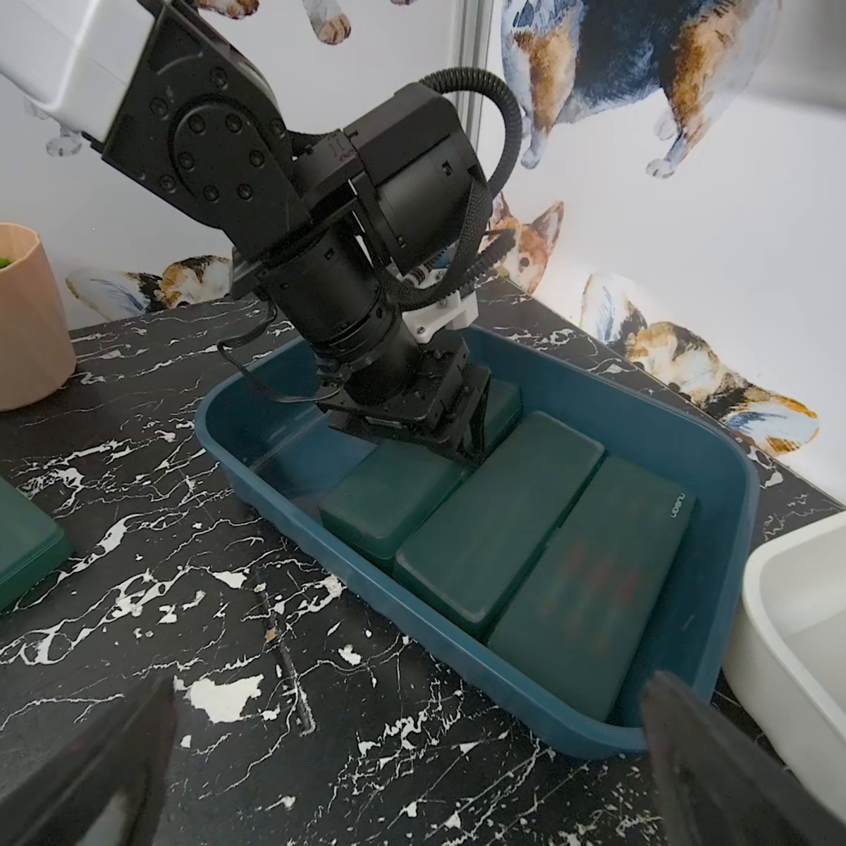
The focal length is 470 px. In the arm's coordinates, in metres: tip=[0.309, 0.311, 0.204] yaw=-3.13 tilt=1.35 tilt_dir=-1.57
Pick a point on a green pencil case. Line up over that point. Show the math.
Green pencil case: at (383, 506)
Going straight down, the gripper lands: below the picture
Error right in the picture ≈ -0.012 m
Error up in the picture ≈ 0.173 m
Picture right, in the arm's axes = (cos(yaw), sin(yaw)) = (cos(-3.13), sin(-3.13)) = (-1.000, -0.012)
Picture up, in the arm's axes = (-sin(yaw), cos(yaw)) = (0.012, -1.000)
Move = error right · picture right + error up · picture up = -0.012 · (-1.000, -0.012) + 0.173 · (0.012, -1.000) = (0.014, -0.173) m
Target = tip + move = (0.309, 0.311) + (0.014, -0.173) = (0.323, 0.138) m
Length of the move = √(0.014² + (-0.173)²) = 0.174 m
Lined up before moving (within 0.02 m)? 0.174 ≥ 0.02, so no
